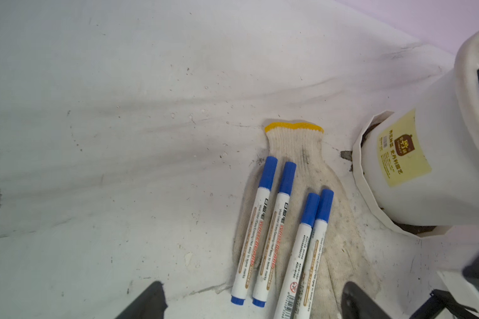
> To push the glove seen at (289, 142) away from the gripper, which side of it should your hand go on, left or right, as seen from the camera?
left
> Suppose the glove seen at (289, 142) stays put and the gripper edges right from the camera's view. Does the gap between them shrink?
yes
